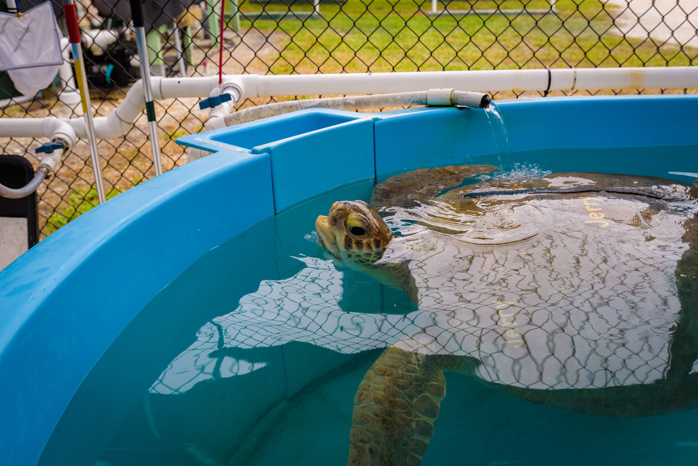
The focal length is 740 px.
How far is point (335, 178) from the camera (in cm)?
217.5
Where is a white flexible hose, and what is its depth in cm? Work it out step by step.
Location: (363, 104)
Opposite edges: (227, 115), (486, 96)
Apparent span = √((486 - 227)² + (115 - 96)²) = 260 px
Real span ≈ 80.0 cm
Depth = focal length × real span / apparent span = 740 × 80.0 / 260 = 227.7 cm
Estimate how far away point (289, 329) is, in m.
1.618
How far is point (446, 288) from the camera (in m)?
1.712
